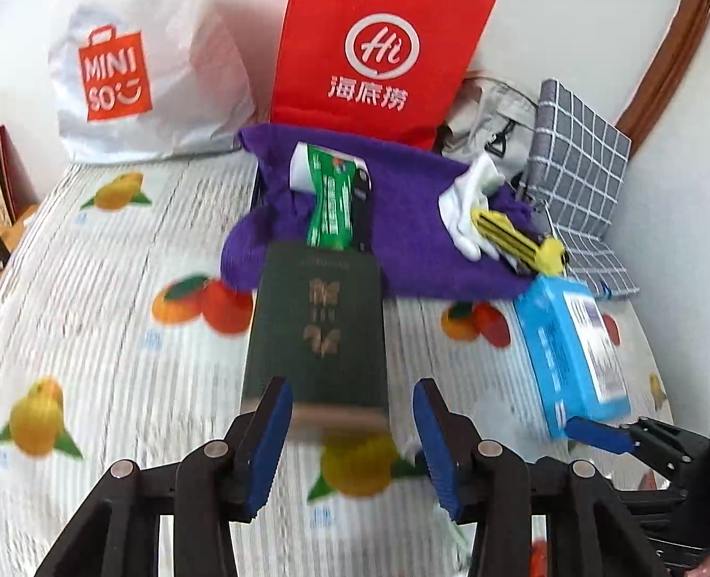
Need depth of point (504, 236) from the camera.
Approx. 30.7 centimetres

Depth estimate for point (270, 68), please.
Approx. 34.9 centimetres

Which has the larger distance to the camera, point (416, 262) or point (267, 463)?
Point (416, 262)

